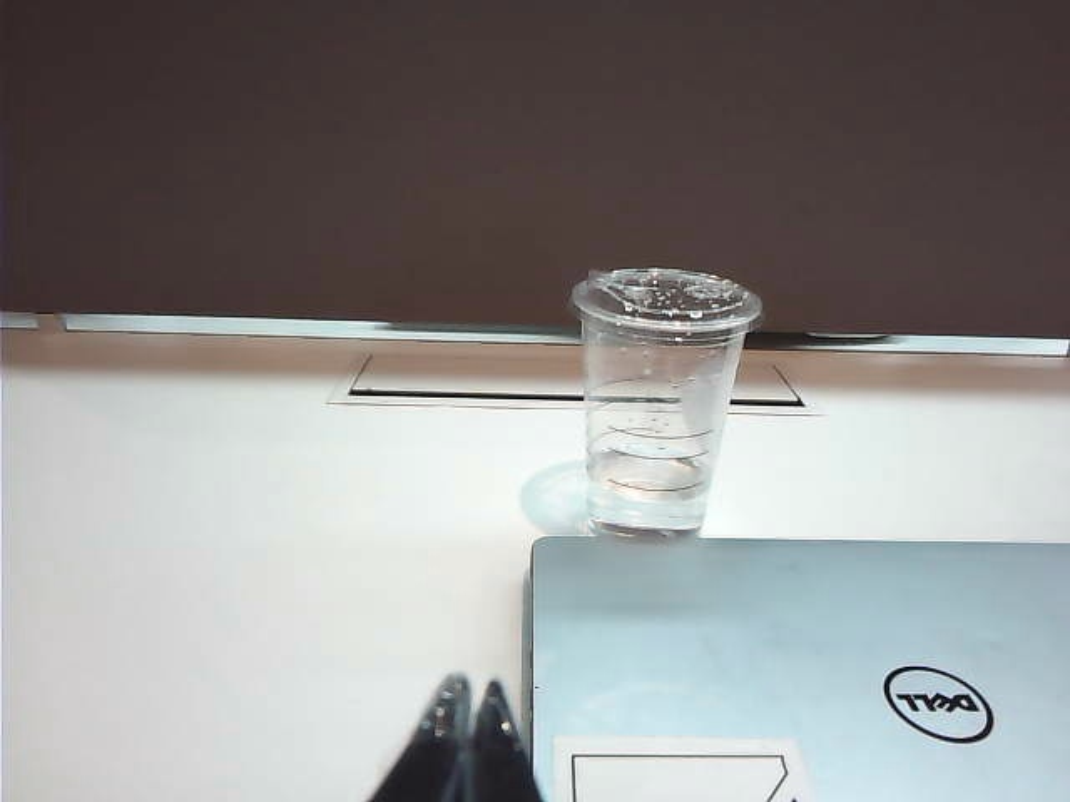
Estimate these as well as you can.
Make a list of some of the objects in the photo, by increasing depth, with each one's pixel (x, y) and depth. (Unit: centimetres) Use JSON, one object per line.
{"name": "silver Dell laptop", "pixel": [711, 670], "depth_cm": 31.8}
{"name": "clear plastic cup", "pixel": [662, 348], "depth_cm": 35.6}

